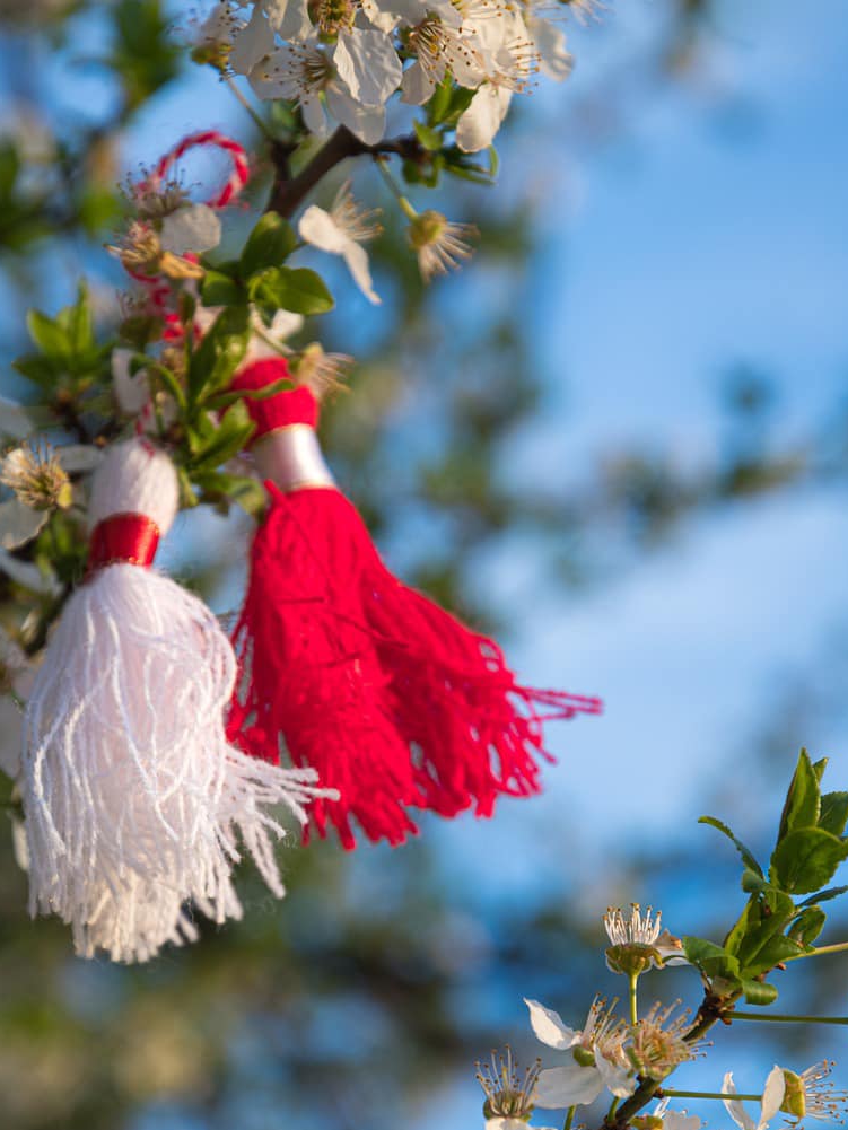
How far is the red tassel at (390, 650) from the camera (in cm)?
62.5
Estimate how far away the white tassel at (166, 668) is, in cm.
60.4
